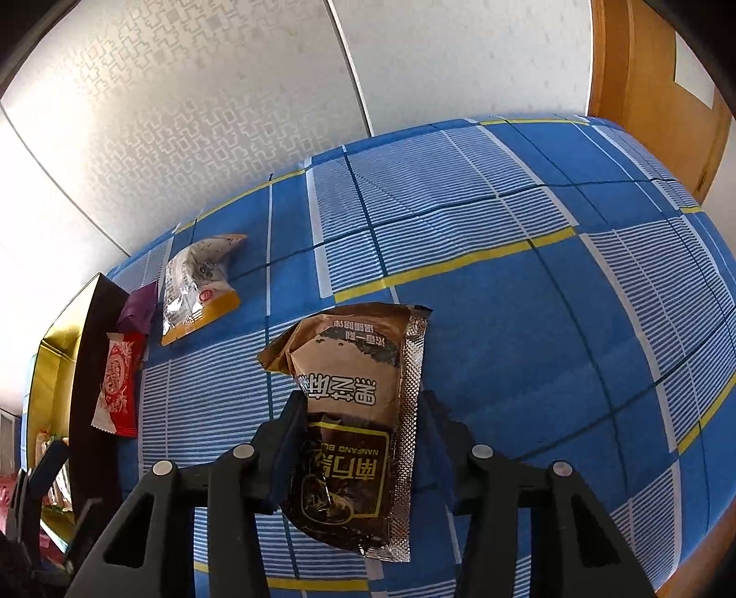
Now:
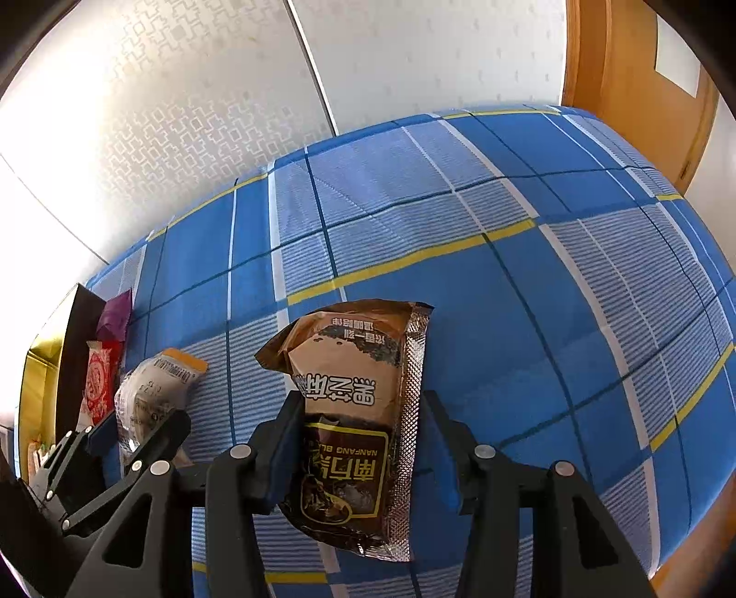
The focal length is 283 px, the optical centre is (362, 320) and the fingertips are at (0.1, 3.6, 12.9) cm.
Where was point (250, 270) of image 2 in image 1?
[291, 265]
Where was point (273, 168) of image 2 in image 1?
[311, 164]
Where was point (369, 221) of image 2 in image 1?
[416, 222]
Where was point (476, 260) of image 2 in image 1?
[523, 265]
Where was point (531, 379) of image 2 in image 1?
[577, 382]
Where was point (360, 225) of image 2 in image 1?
[408, 225]
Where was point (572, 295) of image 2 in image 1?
[611, 303]
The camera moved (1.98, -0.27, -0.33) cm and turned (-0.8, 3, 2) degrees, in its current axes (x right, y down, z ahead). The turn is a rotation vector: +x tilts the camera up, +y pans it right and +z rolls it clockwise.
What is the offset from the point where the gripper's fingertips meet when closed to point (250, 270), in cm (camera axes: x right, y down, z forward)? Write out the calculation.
Same point in image 1: (291, 265)
Lens distortion: too large to triangulate
Depth ≈ 18.6 cm
Right of the camera ≈ -7.9 cm
Down from the camera ≈ -3.5 cm
From the fingertips = (right, down, depth) − fingertips = (-7.9, -3.5, 18.6) − (0.1, 3.6, 12.9) = (-8.0, -7.1, 5.7) cm
Would the fingertips close on that exact spot? no
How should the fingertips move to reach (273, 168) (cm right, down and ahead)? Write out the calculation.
Same point in image 1: (311, 164)
Lens distortion: too large to triangulate
Depth ≈ 24.0 cm
Right of the camera ≈ -8.8 cm
Down from the camera ≈ -15.0 cm
From the fingertips = (right, down, depth) − fingertips = (-8.8, -15.0, 24.0) − (0.1, 3.6, 12.9) = (-8.9, -18.6, 11.1) cm
Would the fingertips close on that exact spot? no
